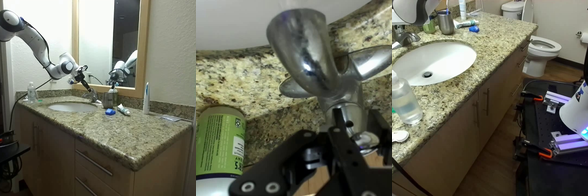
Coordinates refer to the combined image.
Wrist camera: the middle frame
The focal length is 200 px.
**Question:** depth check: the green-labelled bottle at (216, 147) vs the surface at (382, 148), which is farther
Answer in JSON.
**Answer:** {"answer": "green-labelled bottle at (216, 147)"}

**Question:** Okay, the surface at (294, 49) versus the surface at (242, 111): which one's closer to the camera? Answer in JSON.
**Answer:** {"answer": "surface at (294, 49)"}

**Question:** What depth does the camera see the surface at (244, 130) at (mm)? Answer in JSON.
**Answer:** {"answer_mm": 331}

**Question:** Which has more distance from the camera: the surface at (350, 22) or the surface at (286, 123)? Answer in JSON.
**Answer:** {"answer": "surface at (286, 123)"}

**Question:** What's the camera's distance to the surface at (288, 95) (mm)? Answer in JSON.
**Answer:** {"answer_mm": 298}

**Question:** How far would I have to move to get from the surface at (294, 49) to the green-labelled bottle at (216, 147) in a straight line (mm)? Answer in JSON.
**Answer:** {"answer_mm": 203}

